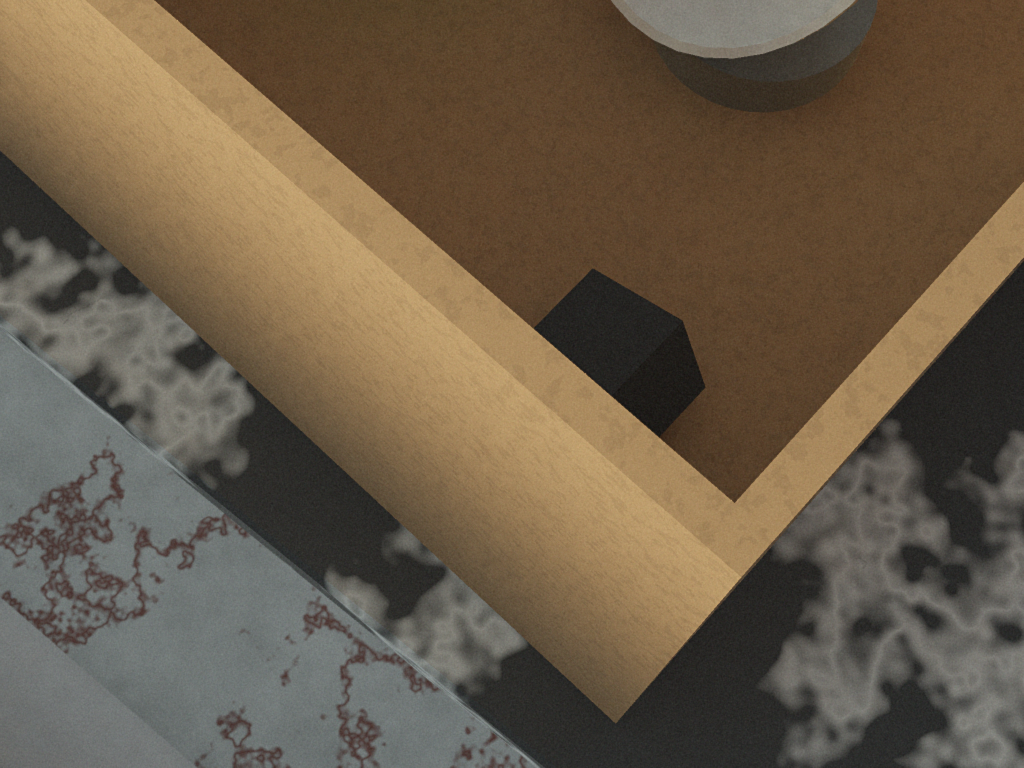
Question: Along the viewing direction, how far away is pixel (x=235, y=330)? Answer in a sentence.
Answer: It's roughly 36.4 centimetres from the lens.

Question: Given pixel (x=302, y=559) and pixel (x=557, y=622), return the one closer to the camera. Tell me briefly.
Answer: Closer: pixel (x=557, y=622)

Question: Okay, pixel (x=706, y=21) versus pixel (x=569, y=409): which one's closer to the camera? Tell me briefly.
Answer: pixel (x=569, y=409)

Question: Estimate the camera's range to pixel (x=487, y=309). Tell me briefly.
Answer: Around 19.8 centimetres.

